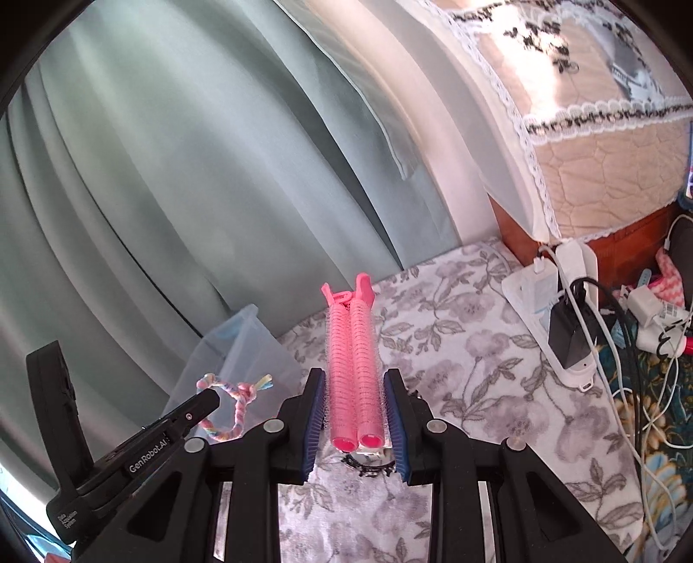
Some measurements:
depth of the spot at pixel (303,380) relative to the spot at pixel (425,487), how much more 26.5 centimeters
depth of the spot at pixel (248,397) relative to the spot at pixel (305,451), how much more 17.2 centimeters
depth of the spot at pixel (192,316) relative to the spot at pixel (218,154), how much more 17.9 centimeters
